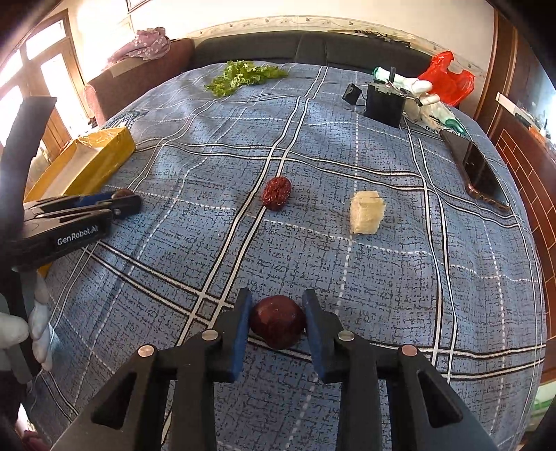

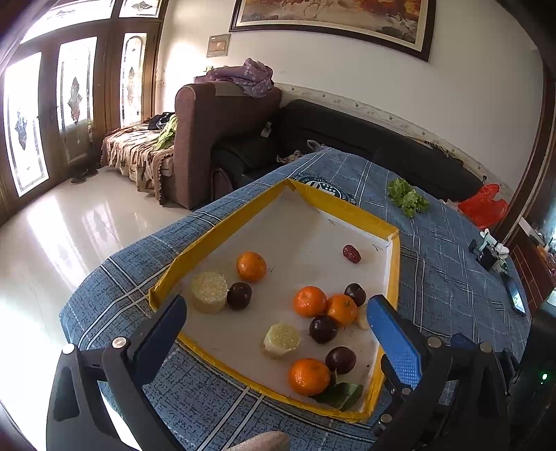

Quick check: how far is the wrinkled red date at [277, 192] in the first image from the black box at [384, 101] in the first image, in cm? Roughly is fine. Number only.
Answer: 21
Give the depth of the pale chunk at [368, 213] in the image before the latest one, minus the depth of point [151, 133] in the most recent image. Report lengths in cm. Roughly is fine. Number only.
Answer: -156
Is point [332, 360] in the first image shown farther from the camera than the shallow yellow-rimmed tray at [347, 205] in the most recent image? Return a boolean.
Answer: False
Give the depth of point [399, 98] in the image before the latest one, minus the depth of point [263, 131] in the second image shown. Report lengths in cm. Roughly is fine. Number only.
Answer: -132
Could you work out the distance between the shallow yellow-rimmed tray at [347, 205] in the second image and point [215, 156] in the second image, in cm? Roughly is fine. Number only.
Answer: 120
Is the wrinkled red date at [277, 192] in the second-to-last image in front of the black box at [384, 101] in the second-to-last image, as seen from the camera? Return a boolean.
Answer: True
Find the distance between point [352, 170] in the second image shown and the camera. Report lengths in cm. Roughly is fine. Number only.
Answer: 59
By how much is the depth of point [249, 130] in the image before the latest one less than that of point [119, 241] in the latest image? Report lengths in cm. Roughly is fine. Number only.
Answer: 95
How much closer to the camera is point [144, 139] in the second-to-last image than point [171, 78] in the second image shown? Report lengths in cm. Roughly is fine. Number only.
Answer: 182
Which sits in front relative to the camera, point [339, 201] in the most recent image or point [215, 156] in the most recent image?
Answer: point [339, 201] in the most recent image
